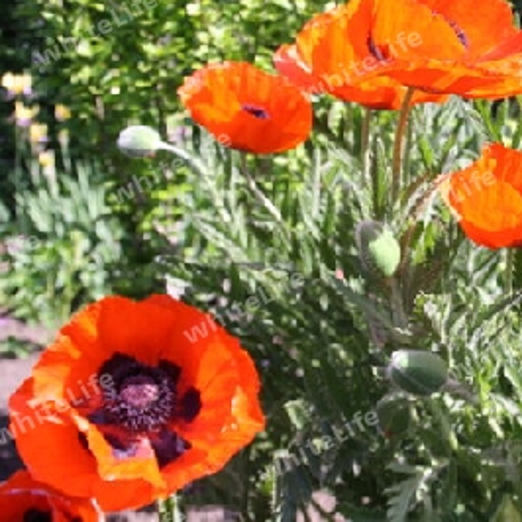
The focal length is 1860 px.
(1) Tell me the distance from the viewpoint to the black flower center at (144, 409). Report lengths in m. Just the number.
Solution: 0.964
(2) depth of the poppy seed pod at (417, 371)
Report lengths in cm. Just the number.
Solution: 90.8
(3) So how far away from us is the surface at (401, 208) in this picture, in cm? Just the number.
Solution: 101.6
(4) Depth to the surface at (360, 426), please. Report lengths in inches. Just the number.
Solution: 40.9
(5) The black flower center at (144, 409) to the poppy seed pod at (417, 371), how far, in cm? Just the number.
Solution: 15.4
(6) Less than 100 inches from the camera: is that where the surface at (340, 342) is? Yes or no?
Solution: Yes
